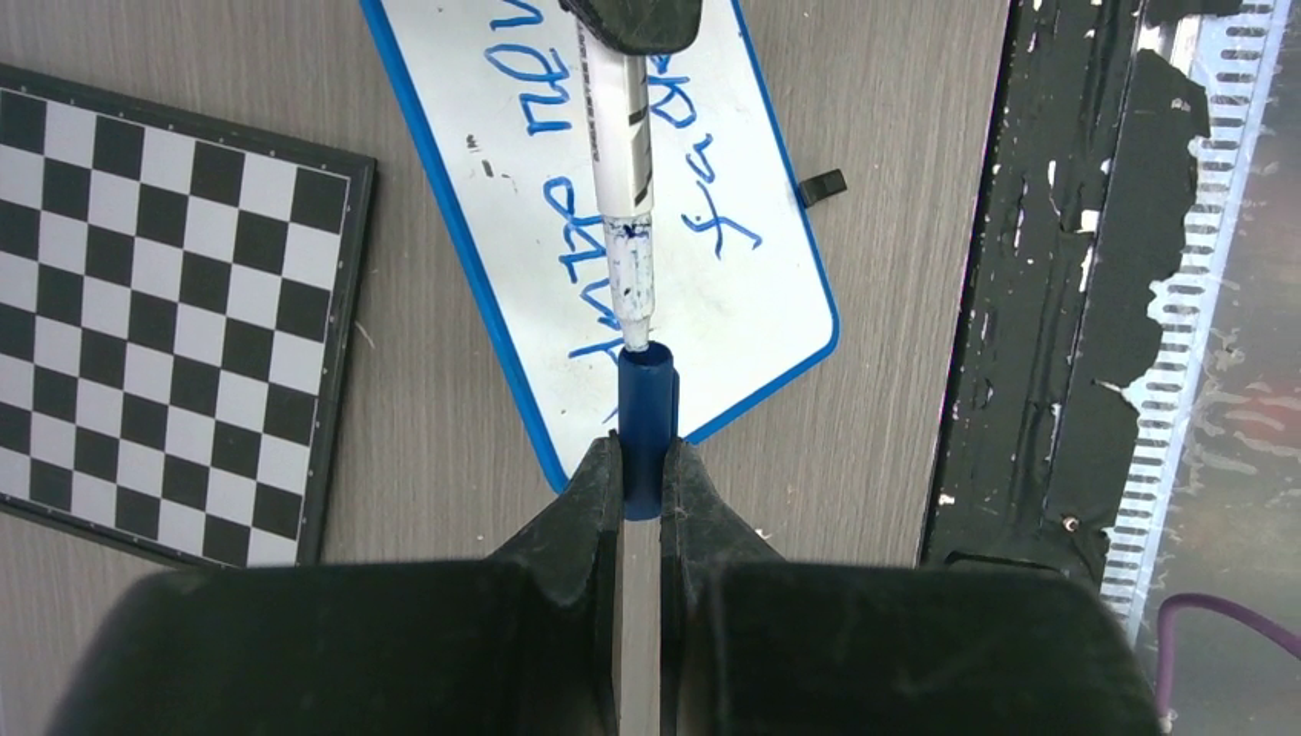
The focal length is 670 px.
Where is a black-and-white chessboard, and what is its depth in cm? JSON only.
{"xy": [183, 218], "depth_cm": 42.5}
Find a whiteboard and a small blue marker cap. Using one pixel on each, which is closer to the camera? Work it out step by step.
Whiteboard: at (480, 54), depth ≈ 24.2 cm
Small blue marker cap: at (648, 376), depth ≈ 12.9 cm
Depths: 12.9 < 24.2
Closer: small blue marker cap
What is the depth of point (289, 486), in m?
0.450
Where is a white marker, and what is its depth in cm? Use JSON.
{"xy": [611, 69], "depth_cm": 9.8}
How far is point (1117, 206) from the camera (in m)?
0.362
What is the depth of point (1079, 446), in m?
0.386
